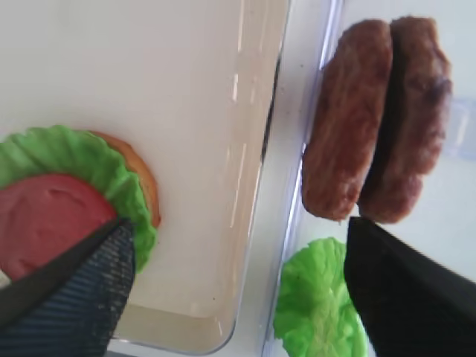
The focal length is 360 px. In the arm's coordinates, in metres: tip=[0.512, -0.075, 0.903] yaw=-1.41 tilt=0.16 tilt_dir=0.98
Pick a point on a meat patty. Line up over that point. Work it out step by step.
Meat patty: at (341, 146)
Where the gripper would land: (258, 159)
Gap right in the picture ~ 0.035 m
Gap up in the picture ~ 0.028 m
Picture right, in the arm's axes = (cos(yaw), sin(yaw)) = (cos(-1.41), sin(-1.41)) = (0.160, -0.987)
Picture up, in the arm's axes = (-sin(yaw), cos(yaw)) = (0.987, 0.160)
Move = gap right * picture right + gap up * picture up = 0.035 * (0.160, -0.987) + 0.028 * (0.987, 0.160) = (0.033, -0.030) m
Goal = tip + move = (0.512, -0.075) + (0.033, -0.030) = (0.545, -0.105) m
Length of the move = sqrt(0.033**2 + (-0.030)**2) = 0.045 m
Already lined up (within 0.02 m)? 0.045 >= 0.02, so no
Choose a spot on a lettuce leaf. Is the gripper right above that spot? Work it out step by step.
Lettuce leaf: at (317, 323)
Where the gripper would land: (258, 159)
Gap right in the picture ~ 0.040 m
Gap up in the picture ~ -0.095 m
Picture right, in the arm's axes = (cos(yaw), sin(yaw)) = (cos(-1.41), sin(-1.41)) = (0.160, -0.987)
Picture up, in the arm's axes = (-sin(yaw), cos(yaw)) = (0.987, 0.160)
Move = gap right * picture right + gap up * picture up = 0.040 * (0.160, -0.987) + (-0.095) * (0.987, 0.160) = (-0.087, -0.055) m
Goal = tip + move = (0.512, -0.075) + (-0.087, -0.055) = (0.425, -0.130) m
Length of the move = sqrt((-0.087)**2 + (-0.055)**2) = 0.103 m
Lined up (within 0.02 m)? 0.103 >= 0.02, so no
